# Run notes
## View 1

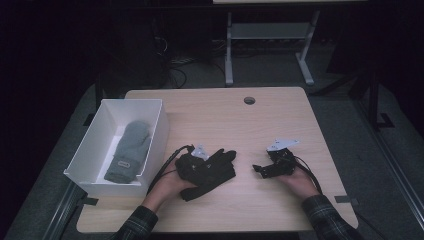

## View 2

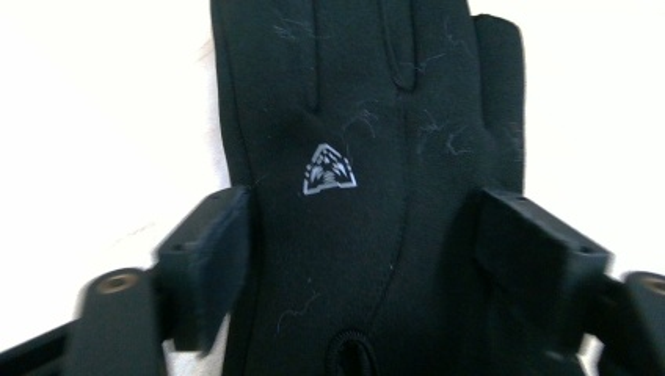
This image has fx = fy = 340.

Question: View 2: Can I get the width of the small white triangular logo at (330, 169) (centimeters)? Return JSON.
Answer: {"value_cm": 1.2}

